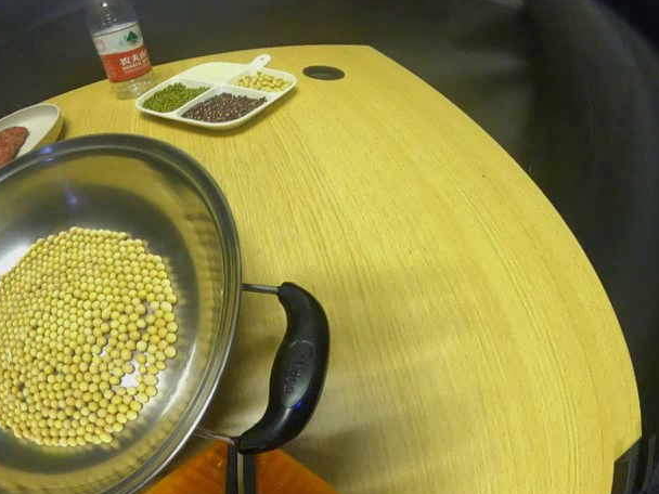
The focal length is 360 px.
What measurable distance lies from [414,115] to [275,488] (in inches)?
15.60

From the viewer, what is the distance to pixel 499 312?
0.218 meters

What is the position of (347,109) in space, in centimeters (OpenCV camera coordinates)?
(2.8, -17.0, 35.6)

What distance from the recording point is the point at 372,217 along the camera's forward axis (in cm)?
25.7

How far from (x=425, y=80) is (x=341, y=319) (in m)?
0.588

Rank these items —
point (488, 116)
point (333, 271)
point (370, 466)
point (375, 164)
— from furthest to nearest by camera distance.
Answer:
point (488, 116) → point (375, 164) → point (333, 271) → point (370, 466)

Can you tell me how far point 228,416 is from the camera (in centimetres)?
15.7

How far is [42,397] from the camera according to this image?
136 mm

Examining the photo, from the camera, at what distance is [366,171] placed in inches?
11.41

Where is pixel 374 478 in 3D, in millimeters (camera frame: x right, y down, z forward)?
(34, 133, 145)

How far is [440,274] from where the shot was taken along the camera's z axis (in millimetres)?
231

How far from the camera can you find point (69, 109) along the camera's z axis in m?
0.370

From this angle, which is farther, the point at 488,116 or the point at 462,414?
the point at 488,116

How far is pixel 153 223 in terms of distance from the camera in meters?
0.208

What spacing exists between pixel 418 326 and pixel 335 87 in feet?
1.109

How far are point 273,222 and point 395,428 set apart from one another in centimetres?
17.2

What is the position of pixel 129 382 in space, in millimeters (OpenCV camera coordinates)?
(-110, 86, 157)

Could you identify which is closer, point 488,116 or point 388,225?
point 388,225

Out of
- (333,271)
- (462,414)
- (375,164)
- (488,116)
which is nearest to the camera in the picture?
(462,414)

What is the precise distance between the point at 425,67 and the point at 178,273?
24.48 inches

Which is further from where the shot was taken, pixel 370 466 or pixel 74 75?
pixel 74 75

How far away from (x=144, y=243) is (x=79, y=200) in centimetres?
7.4

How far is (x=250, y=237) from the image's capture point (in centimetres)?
23.6
